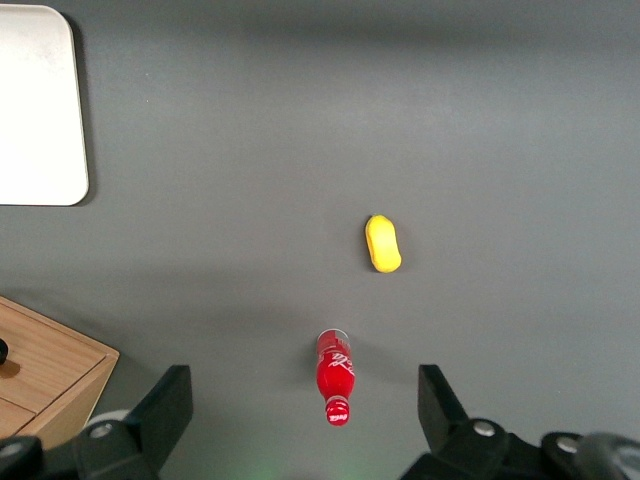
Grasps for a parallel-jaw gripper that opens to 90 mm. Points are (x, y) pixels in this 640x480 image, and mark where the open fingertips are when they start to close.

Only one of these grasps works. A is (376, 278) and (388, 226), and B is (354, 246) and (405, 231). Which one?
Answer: B

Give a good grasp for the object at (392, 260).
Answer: [[360, 246], [399, 237]]

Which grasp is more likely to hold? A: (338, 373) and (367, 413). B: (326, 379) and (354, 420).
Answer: B

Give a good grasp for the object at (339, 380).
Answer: [[310, 391], [362, 408]]

